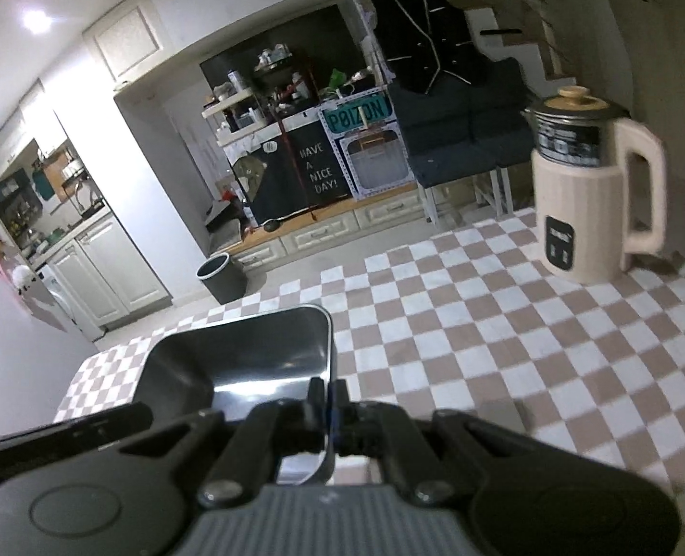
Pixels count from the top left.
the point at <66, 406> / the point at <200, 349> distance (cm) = 66.8
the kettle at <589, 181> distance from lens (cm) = 29.9
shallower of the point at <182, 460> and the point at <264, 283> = point at <182, 460>
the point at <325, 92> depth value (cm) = 184.1
